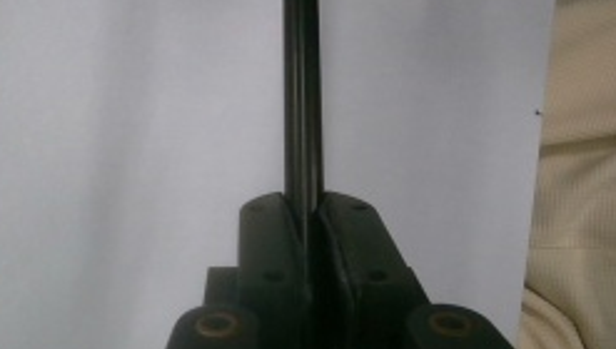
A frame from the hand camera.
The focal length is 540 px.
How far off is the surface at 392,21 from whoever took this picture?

20.7 centimeters

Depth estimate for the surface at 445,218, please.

18.6 centimeters

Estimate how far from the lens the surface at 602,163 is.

29.8 centimeters

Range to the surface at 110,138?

16.7 centimeters

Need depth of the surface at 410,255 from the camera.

17.9 centimeters

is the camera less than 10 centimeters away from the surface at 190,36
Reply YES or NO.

NO

